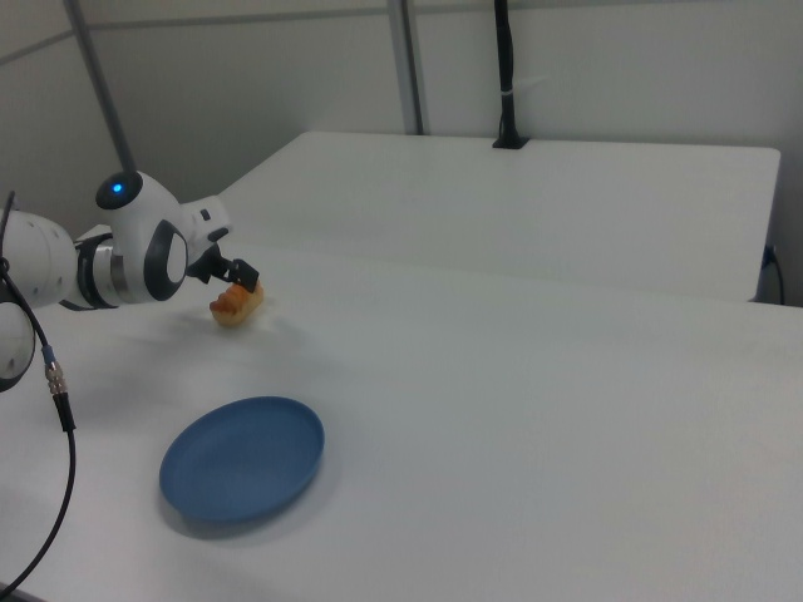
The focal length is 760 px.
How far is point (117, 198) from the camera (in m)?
1.025
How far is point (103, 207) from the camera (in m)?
1.028
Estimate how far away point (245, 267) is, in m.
1.253
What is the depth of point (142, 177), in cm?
104.5
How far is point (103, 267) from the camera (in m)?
1.034
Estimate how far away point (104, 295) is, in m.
1.048
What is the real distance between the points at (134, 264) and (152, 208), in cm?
8.2
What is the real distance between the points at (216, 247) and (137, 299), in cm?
20.8
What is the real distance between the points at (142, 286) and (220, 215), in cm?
19.0
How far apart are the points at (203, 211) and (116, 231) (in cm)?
16.8
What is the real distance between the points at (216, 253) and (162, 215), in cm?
17.0
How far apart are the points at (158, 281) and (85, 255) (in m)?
0.110
